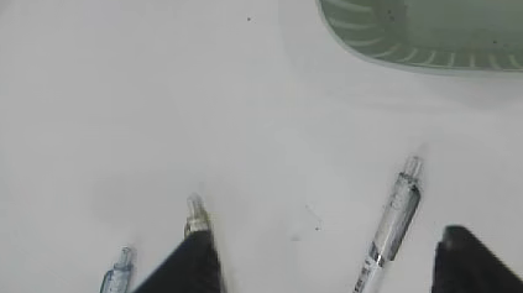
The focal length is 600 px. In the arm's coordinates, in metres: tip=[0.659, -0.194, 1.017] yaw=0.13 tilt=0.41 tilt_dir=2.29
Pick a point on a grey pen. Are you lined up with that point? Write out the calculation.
Grey pen: pixel (406, 197)
Where the gripper would land: (407, 127)
Gap right in the picture ~ 0.000 m
Gap up in the picture ~ -0.037 m
Picture right, in the arm's axes = (cos(yaw), sin(yaw)) = (cos(0.13), sin(0.13)) = (0.992, 0.130)
Picture up, in the arm's axes = (-sin(yaw), cos(yaw)) = (-0.130, 0.992)
Move = gap right * picture right + gap up * picture up = 0.000 * (0.992, 0.130) + (-0.037) * (-0.130, 0.992) = (0.005, -0.037) m
Goal = tip + move = (0.659, -0.194) + (0.005, -0.037) = (0.664, -0.231) m
Distance to move = sqrt(0.005**2 + (-0.037)**2) = 0.037 m
Lined up (within 0.02 m)? 0.037 >= 0.02, so no
